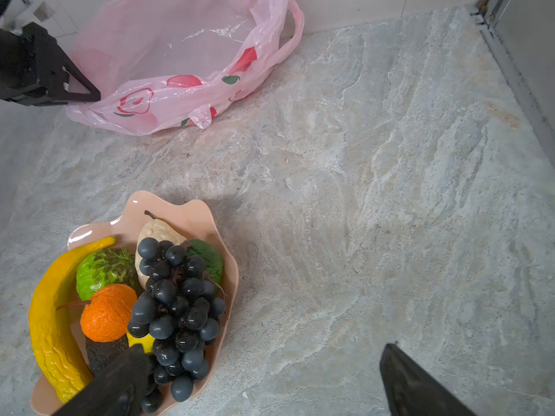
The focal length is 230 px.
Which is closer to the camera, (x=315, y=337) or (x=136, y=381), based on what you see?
(x=136, y=381)

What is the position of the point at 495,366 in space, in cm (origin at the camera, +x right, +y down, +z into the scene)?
(21.5, 14.6, 23.7)

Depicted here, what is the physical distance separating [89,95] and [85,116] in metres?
0.037

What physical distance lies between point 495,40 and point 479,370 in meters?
0.472

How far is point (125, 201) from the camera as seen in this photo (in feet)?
1.243

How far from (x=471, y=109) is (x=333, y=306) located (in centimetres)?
33.7

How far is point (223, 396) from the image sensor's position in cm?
24.6

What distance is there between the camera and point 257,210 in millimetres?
341

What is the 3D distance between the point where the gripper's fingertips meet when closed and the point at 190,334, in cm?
11.7

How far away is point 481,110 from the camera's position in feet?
1.205

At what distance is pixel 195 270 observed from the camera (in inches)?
8.11

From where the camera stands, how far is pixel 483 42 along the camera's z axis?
1.393ft

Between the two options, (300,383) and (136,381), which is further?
(300,383)

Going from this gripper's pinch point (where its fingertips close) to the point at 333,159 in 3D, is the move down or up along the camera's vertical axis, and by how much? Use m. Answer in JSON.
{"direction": "up", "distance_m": 0.123}

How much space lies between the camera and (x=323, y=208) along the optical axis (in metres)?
0.330

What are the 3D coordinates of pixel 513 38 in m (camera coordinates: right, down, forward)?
(0.411, -0.276, 0.463)

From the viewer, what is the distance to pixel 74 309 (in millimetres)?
257

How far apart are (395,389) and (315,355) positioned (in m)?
0.202

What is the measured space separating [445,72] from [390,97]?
93 millimetres

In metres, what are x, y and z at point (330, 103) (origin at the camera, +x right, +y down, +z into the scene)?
(0.086, -0.163, 0.412)

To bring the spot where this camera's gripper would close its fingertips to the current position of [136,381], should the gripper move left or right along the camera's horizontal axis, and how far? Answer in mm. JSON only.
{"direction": "left", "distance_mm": 43}

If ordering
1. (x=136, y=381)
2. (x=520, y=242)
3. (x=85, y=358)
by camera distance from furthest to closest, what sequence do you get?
(x=520, y=242) > (x=85, y=358) > (x=136, y=381)

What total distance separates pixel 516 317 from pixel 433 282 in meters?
0.078

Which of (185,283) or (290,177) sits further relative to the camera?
(290,177)

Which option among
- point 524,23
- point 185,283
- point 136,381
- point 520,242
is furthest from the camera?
point 524,23

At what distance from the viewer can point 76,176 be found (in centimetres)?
42.1

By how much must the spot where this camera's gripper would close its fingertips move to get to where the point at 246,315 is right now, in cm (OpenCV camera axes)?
(-3.2, 6.9, 19.0)
